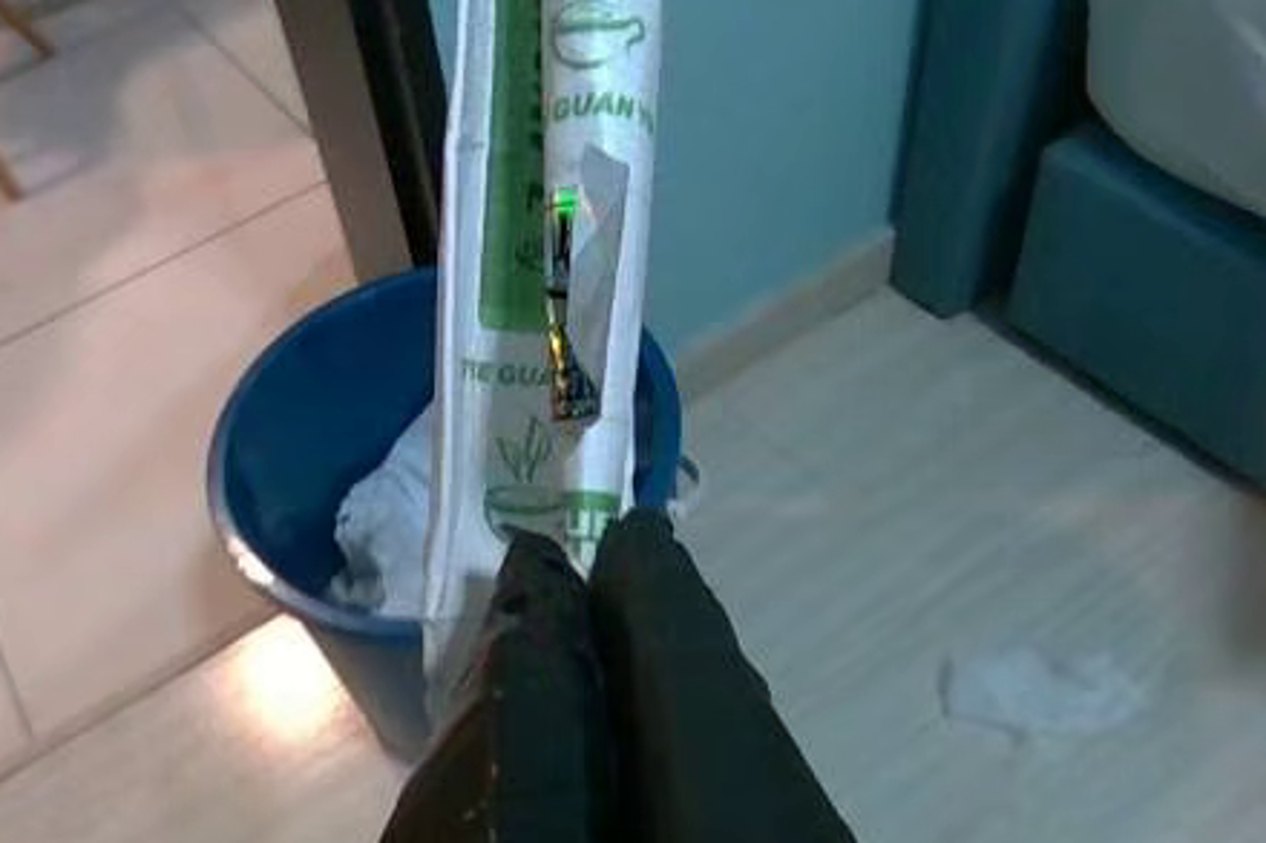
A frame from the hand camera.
Query: What would the coordinates of the small white scrap be in the camera's reference frame (x right, y up, z backward), in cm?
Result: [41.3, -16.2, -83.0]
Query: Please state where the long white-and-green paper wrapper is relative to the camera as three numbers (x, y, z) in cm, using axes x right, y up, z backward.
Result: [1.0, 3.0, -12.3]
